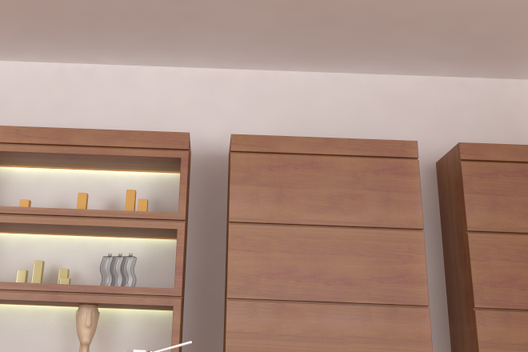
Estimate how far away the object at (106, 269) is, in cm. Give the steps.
Edge pixels: (107, 254), (106, 285)
Real span ≈ 15.1 cm
Apparent span = √((107 - 106)² + (285 - 254)²) = 31 px
Focal length ≈ 710 px
Distance from the camera = focal length · real span / apparent span = 710 · 15.1 / 31 = 345.8 cm
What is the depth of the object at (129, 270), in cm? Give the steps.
Edge pixels: (130, 253), (129, 286)
Real span ≈ 15.7 cm
Apparent span = √((130 - 129)² + (286 - 253)²) = 33 px
Distance from the camera = focal length · real span / apparent span = 710 · 15.7 / 33 = 337.8 cm
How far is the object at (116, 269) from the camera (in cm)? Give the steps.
Edge pixels: (119, 254), (118, 286)
Real span ≈ 15.2 cm
Apparent span = √((119 - 118)² + (286 - 254)²) = 32 px
Distance from the camera = focal length · real span / apparent span = 710 · 15.2 / 32 = 337.2 cm
